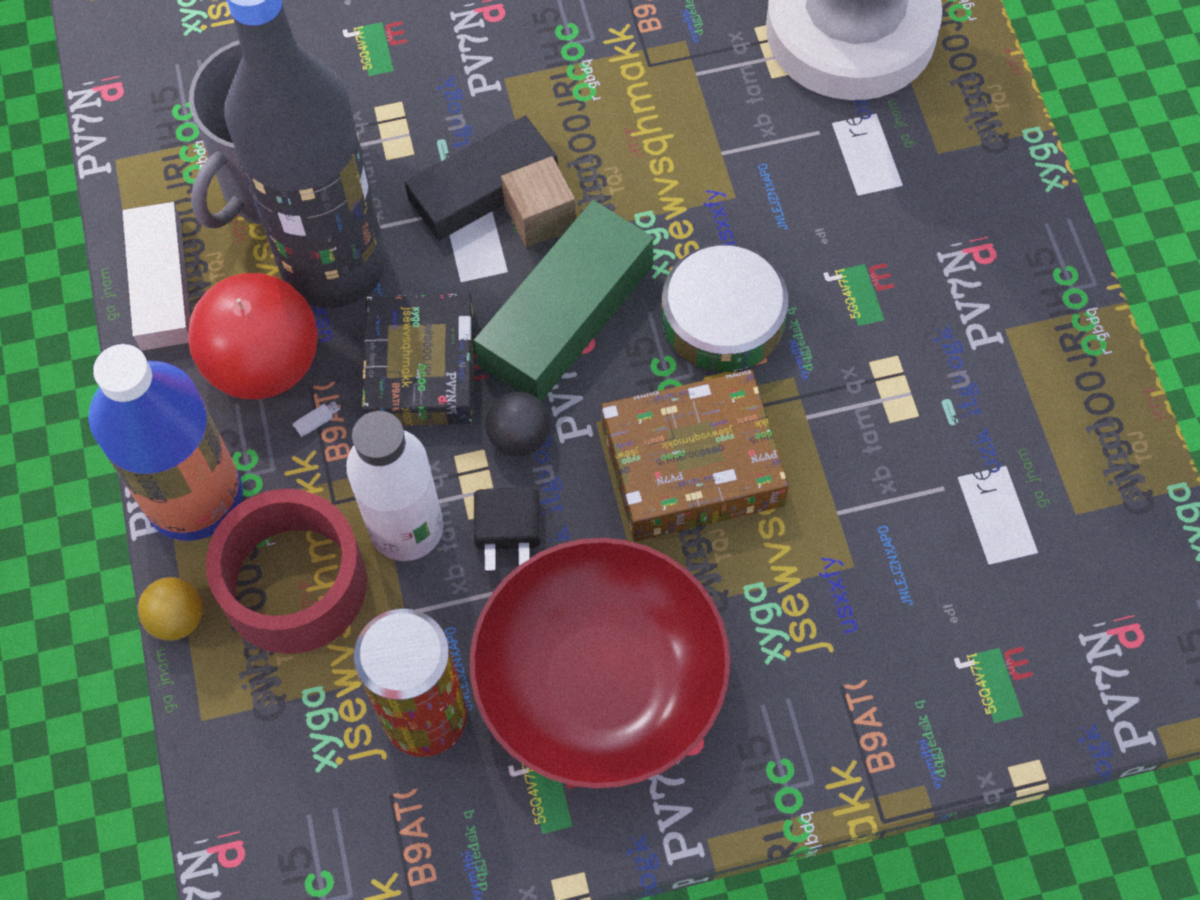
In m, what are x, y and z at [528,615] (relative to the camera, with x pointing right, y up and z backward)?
(-0.045, -0.105, -1.135)

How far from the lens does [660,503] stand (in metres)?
1.143

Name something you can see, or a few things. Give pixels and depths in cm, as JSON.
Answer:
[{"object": "box", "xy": [694, 455], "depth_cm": 115.7}, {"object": "block", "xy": [157, 276], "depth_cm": 123.5}]

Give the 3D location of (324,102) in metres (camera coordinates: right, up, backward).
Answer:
(-0.165, 0.208, -1.071)

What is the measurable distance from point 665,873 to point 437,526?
26.3 cm

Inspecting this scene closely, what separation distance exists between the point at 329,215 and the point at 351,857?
40.2cm

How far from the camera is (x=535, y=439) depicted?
46.06 inches

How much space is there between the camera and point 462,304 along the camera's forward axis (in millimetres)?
1216

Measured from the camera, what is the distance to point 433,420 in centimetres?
120.2

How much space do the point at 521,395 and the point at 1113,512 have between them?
0.396 meters

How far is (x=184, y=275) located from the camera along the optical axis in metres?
1.253

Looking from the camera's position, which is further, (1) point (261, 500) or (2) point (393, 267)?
(2) point (393, 267)

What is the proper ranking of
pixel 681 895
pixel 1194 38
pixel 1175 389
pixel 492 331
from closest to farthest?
1. pixel 492 331
2. pixel 681 895
3. pixel 1175 389
4. pixel 1194 38

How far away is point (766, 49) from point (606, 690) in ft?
1.666

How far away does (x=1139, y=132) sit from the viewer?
2027mm

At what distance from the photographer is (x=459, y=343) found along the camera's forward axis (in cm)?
120.3

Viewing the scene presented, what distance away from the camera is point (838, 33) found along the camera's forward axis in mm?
1284

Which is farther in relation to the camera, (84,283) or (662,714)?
(84,283)
